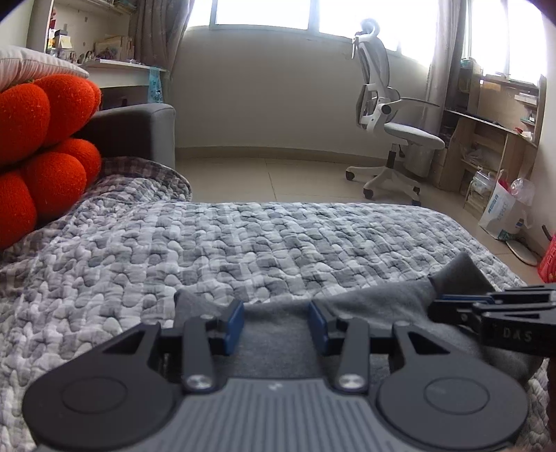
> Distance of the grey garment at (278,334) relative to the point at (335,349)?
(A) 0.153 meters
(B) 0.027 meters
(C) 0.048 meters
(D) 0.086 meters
(C) 0.048 meters
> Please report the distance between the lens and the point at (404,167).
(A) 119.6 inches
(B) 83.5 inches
(B) 83.5 inches
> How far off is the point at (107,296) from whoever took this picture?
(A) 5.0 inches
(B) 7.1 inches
(B) 7.1 inches
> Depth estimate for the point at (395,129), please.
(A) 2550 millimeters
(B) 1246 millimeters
(B) 1246 millimeters
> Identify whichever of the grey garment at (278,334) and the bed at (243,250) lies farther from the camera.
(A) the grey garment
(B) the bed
(B) the bed
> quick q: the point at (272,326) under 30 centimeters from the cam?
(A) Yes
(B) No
(A) Yes
